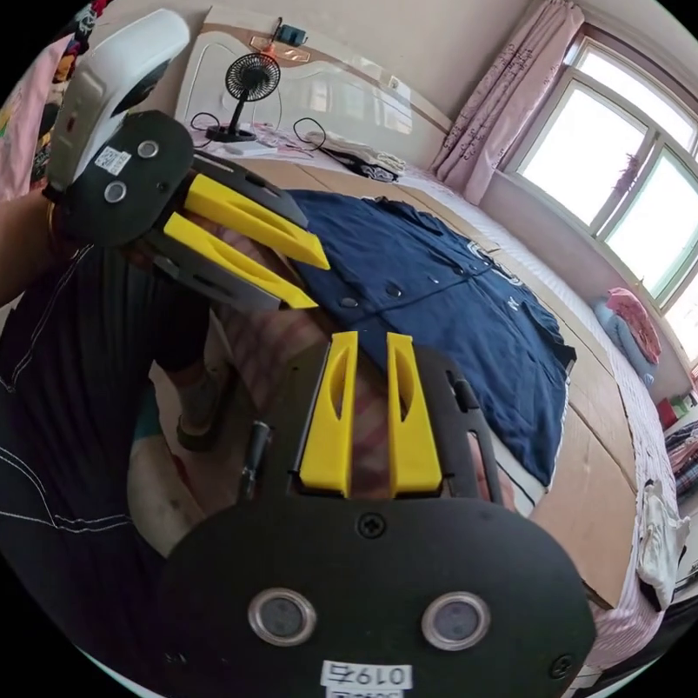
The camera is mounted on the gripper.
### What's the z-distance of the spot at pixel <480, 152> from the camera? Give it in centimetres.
157.2 cm.

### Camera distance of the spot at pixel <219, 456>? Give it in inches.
27.1 in.

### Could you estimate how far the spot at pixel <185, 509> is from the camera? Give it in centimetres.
27.4 cm.

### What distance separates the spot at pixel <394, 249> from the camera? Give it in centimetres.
42.2 cm.

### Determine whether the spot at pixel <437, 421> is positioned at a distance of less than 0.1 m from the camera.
Yes.

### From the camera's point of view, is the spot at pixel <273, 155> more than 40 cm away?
Yes.

